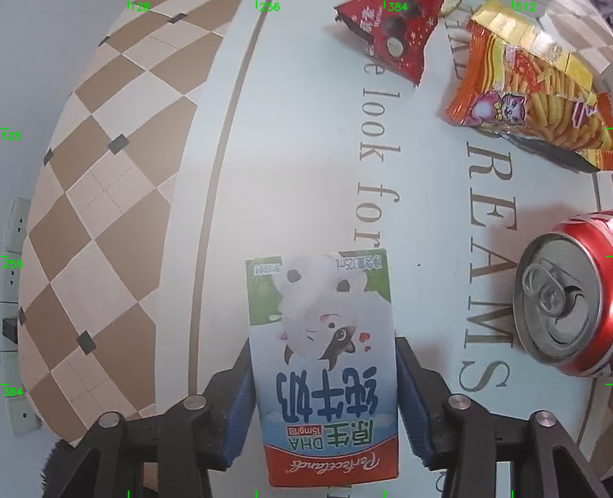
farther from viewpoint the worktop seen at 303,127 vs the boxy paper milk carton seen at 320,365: the worktop
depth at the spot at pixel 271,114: 146 mm
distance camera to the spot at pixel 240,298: 132 mm
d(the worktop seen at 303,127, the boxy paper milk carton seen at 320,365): 111 mm
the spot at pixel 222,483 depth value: 117 mm
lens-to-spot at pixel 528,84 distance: 118 mm
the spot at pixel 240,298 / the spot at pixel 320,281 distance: 51 mm
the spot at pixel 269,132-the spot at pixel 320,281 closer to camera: the spot at pixel 320,281
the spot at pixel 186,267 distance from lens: 136 mm
